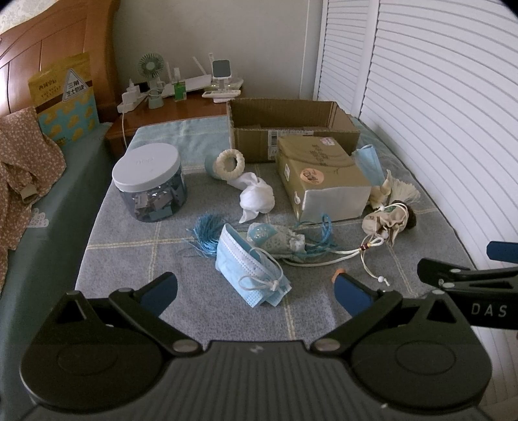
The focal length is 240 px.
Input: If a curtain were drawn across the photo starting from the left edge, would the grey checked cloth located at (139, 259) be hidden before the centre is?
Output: yes
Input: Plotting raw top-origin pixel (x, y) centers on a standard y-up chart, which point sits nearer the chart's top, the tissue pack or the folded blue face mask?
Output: the folded blue face mask
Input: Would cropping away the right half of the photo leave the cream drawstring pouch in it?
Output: no
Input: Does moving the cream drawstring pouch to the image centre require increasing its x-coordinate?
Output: no
